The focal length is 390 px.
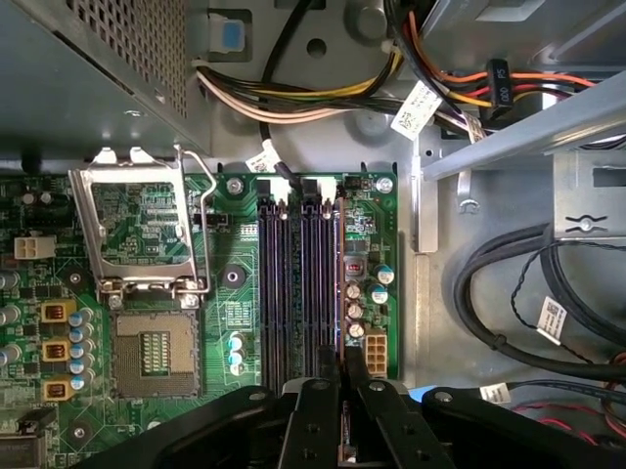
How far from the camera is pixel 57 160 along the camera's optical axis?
190 mm

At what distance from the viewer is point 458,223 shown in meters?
0.205

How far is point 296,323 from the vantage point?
0.184 m

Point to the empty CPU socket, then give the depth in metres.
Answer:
(152, 346), 0.186 metres

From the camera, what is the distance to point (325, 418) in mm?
93

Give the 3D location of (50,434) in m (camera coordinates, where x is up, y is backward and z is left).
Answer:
(-0.096, -0.186, 0.128)

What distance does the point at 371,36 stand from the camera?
0.647 feet

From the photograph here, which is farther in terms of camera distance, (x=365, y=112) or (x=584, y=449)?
(x=365, y=112)

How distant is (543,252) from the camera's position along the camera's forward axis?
0.182 m

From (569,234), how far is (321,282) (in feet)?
0.343

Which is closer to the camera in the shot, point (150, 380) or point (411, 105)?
point (411, 105)

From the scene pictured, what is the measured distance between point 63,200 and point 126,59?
0.368 feet

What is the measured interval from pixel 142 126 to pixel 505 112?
148mm

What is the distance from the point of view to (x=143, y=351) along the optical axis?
0.186 metres

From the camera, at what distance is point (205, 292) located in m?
0.183

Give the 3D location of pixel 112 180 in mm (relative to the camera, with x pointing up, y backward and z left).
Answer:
(24, -161, 84)

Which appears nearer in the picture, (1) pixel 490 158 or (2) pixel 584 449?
(2) pixel 584 449

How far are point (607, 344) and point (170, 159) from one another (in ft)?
0.780
